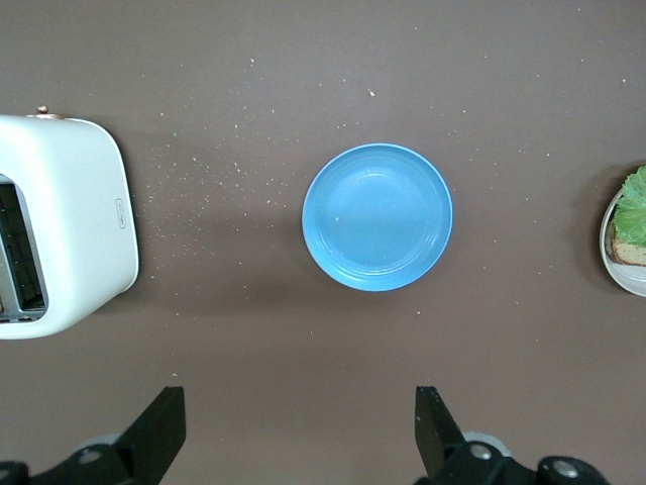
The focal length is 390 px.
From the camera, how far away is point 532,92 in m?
0.50

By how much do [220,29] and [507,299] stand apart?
0.53 metres

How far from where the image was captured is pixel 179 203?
0.53 meters

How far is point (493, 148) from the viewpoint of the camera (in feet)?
1.70

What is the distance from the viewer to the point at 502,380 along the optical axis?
0.61 m

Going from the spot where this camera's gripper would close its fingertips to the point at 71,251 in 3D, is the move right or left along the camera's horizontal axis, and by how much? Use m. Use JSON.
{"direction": "left", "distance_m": 0.247}

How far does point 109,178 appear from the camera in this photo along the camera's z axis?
46.7 centimetres

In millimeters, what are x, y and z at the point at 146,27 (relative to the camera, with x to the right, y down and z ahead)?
(-220, -268, 474)

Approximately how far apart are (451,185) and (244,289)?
1.062 ft

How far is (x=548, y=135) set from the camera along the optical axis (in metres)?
0.52

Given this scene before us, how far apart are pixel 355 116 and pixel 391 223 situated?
14.8cm

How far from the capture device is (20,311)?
0.39 metres

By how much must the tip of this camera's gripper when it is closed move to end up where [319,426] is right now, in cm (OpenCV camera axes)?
(-0.1, 22.6, 46.0)

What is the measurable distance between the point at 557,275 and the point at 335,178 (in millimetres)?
355

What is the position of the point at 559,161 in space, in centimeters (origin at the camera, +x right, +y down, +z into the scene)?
(31.5, -11.6, 52.5)

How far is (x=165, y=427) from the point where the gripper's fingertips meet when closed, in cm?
5.5

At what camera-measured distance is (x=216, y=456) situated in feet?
2.08

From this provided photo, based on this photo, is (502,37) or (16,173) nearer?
(16,173)

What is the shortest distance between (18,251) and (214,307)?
24.7cm

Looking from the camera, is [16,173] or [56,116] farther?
[56,116]

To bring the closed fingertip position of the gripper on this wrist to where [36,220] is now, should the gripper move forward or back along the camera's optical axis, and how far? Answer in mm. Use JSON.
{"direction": "forward", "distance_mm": 202}

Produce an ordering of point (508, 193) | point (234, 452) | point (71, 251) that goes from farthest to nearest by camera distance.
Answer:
point (234, 452)
point (508, 193)
point (71, 251)

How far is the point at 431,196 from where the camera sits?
1.697ft

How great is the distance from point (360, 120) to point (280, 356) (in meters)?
0.36

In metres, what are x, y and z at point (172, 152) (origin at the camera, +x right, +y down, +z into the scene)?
(-0.203, -0.124, 0.511)

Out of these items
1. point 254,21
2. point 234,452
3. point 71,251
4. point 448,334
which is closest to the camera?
point 71,251
